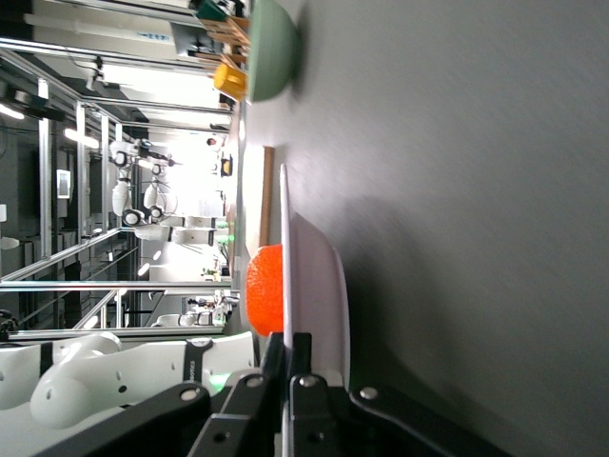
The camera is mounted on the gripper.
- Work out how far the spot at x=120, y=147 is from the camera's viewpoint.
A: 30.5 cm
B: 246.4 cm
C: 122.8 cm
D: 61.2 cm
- B
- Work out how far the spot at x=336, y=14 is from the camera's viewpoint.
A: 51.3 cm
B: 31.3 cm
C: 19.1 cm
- B
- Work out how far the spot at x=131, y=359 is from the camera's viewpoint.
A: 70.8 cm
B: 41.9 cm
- A
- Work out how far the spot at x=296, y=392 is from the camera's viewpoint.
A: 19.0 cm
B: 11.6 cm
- B
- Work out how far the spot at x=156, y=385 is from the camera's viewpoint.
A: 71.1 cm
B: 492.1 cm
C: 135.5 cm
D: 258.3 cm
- A
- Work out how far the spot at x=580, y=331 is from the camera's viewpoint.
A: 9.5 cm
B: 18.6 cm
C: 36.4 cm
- A
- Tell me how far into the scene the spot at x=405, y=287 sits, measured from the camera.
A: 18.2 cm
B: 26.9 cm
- A
